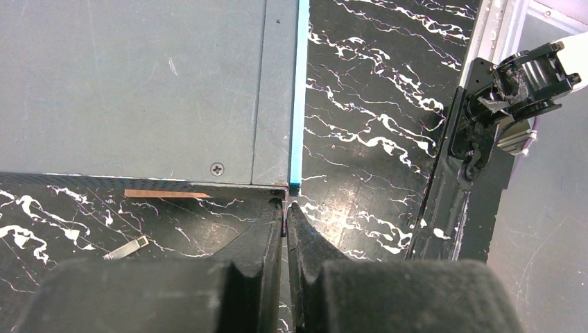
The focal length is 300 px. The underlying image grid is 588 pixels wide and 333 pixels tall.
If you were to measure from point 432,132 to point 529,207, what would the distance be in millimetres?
204

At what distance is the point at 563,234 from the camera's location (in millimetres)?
493

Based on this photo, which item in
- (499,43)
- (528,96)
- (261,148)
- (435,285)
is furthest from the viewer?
(499,43)

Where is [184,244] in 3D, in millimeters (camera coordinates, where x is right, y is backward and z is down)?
(-144, -412, 103)

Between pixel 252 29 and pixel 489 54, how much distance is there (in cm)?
59.2

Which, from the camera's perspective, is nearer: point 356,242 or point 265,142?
point 265,142

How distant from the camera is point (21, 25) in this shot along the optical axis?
131 millimetres

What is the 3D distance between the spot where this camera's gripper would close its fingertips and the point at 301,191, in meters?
0.30

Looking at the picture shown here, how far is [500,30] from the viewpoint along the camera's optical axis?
0.57m

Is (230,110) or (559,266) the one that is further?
(559,266)

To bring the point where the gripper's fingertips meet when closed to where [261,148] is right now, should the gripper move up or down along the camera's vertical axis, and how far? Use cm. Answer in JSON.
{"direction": "up", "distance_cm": 2.6}

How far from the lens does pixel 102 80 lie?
0.419 ft

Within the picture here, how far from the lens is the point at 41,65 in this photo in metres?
0.13

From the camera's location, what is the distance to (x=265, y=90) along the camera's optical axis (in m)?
0.13

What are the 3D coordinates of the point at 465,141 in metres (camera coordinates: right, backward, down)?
(0.296, -0.498, -0.046)

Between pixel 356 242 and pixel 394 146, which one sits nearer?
pixel 356 242

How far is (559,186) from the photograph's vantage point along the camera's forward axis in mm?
512

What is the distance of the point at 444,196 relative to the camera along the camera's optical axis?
479 mm

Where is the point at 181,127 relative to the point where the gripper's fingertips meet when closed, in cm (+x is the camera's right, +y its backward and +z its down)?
(-4.2, 2.5, -3.5)

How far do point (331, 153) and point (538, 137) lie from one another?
1.260 ft

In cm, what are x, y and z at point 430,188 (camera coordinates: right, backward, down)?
(22.8, -48.0, 3.0)

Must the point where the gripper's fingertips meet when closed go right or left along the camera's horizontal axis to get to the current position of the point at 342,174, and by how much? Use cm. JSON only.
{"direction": "right", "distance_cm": 8.6}

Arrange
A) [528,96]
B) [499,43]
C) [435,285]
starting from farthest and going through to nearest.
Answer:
[499,43], [528,96], [435,285]

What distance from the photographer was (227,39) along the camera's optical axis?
13.3 cm

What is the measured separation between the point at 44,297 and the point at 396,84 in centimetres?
54.8

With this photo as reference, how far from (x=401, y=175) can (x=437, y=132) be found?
0.10 metres

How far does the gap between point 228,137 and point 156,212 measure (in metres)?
0.34
